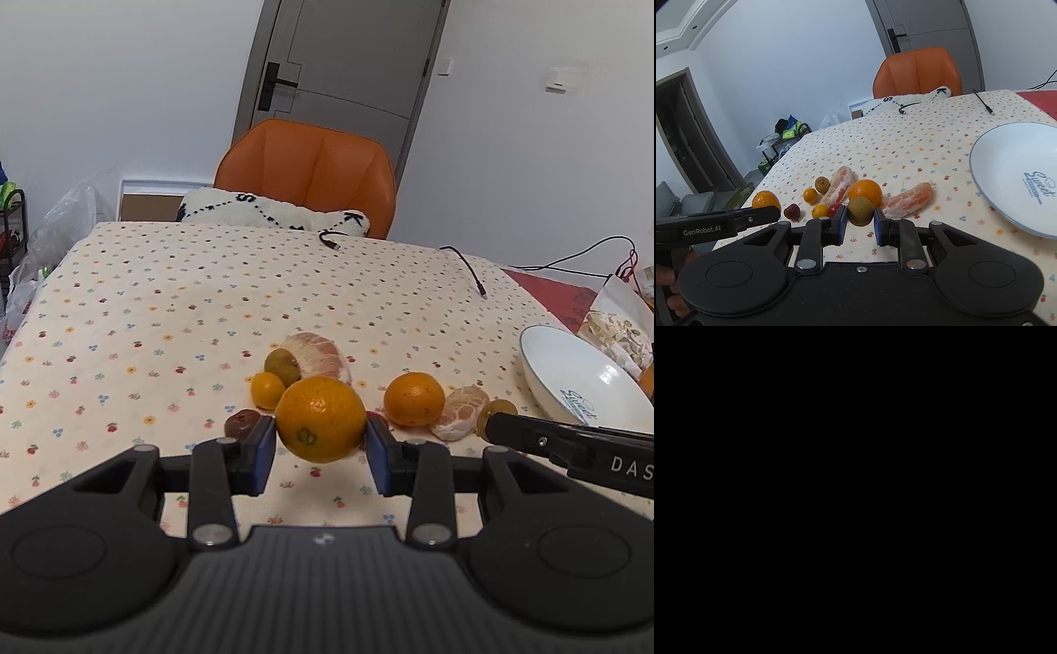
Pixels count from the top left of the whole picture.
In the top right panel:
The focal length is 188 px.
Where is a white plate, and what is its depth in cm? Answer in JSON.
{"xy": [1007, 160], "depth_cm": 19.9}
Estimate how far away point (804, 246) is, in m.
0.067
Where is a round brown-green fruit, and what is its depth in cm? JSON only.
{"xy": [860, 209], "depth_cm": 12.9}
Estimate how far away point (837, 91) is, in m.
1.741
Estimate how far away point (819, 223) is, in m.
0.089
